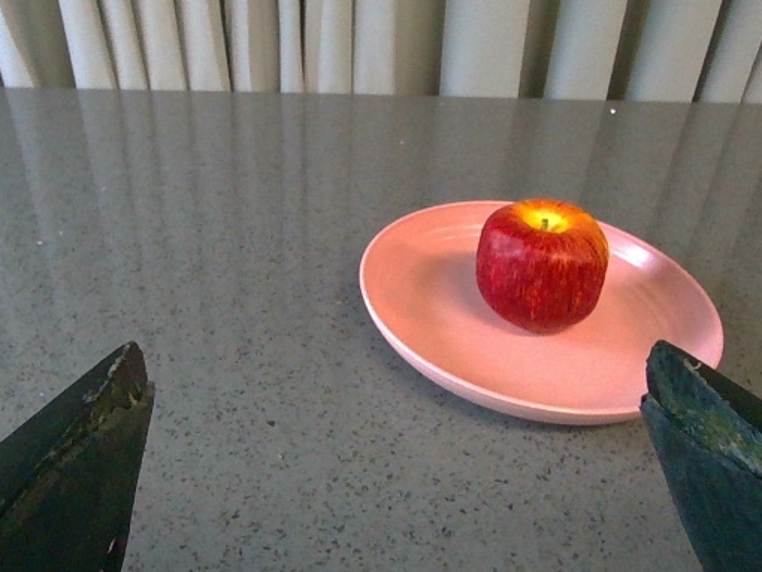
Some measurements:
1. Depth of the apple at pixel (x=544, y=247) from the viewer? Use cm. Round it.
The distance from the camera to the apple at pixel (x=544, y=247) is 30 cm.
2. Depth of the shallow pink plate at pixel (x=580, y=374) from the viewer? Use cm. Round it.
The distance from the camera to the shallow pink plate at pixel (x=580, y=374) is 31 cm.
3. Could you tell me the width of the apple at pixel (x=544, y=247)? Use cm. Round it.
The width of the apple at pixel (x=544, y=247) is 7 cm.
